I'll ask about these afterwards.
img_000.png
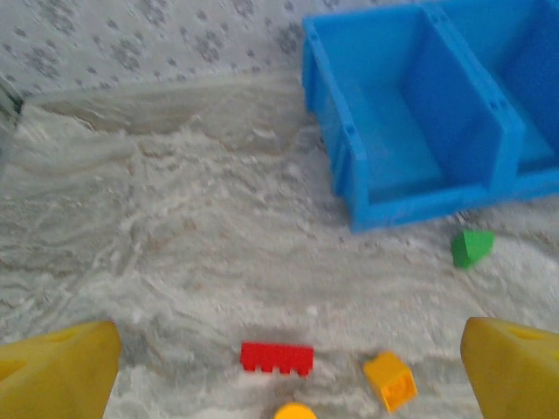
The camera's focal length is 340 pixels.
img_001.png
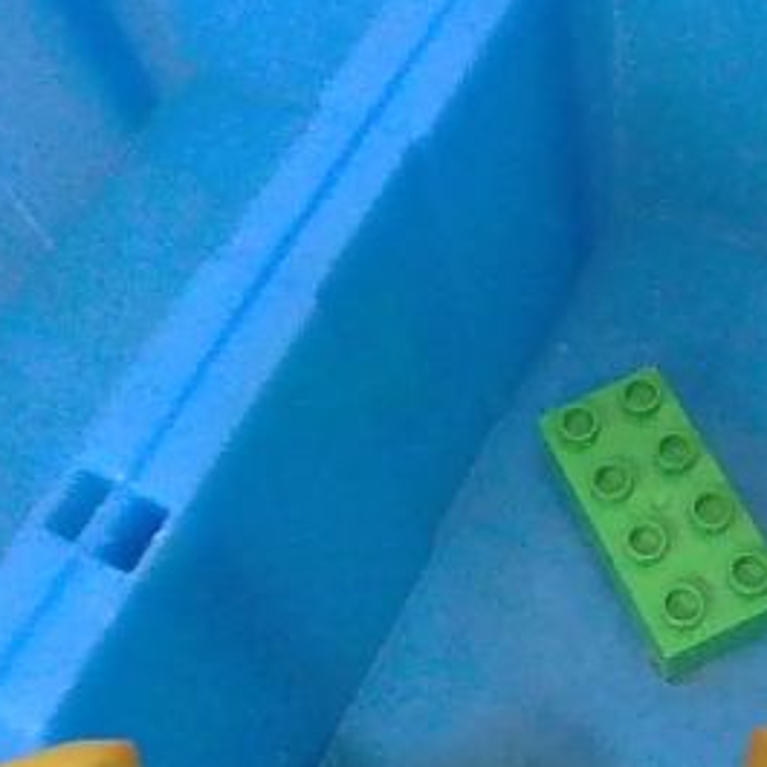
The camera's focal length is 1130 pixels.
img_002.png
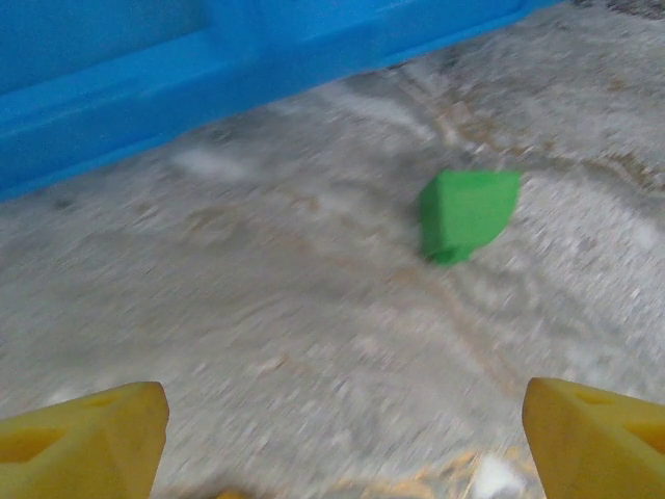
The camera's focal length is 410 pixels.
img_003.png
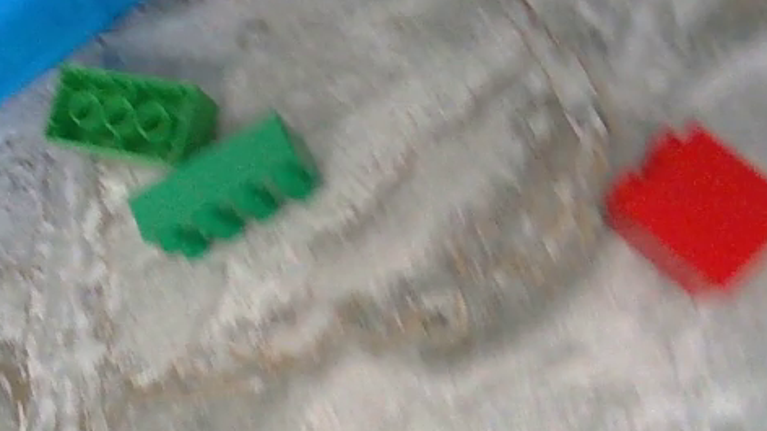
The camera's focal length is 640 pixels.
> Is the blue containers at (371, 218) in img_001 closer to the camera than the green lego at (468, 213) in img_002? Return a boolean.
False
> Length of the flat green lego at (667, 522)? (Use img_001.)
About 6.5cm.
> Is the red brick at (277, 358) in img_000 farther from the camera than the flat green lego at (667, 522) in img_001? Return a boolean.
True
